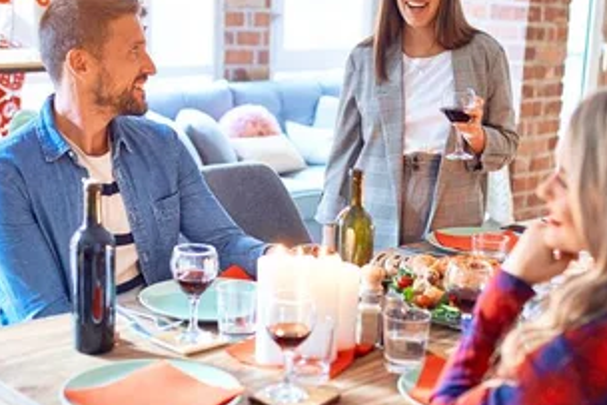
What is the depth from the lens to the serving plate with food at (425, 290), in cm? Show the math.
Edges: (370, 264), (495, 264)
True size across the view: about 22.9 cm
Size in pixels = 495 - 370 = 125 px
Focal length: about 1090 px
Distance = focal length * true size / size in pixels = 1090 * 22.9 / 125 = 199.7 cm
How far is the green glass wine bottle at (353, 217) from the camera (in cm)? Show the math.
Edges: (355, 168), (355, 264)
True size across the view: about 19.6 cm
Size in pixels = 264 - 168 = 96 px
Distance = focal length * true size / size in pixels = 1090 * 19.6 / 96 = 222.5 cm
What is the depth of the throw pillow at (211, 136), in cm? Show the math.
Edges: (188, 108), (225, 163)
True size across the view: about 27.3 cm
Size in pixels = sqrt((225 - 188)^2 + (163 - 108)^2) = 66 px
Distance = focal length * true size / size in pixels = 1090 * 27.3 / 66 = 450.9 cm
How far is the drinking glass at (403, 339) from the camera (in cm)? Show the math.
Edges: (402, 304), (402, 373)
True size across the view: about 11.1 cm
Size in pixels = 373 - 304 = 69 px
Distance = focal length * true size / size in pixels = 1090 * 11.1 / 69 = 175.3 cm
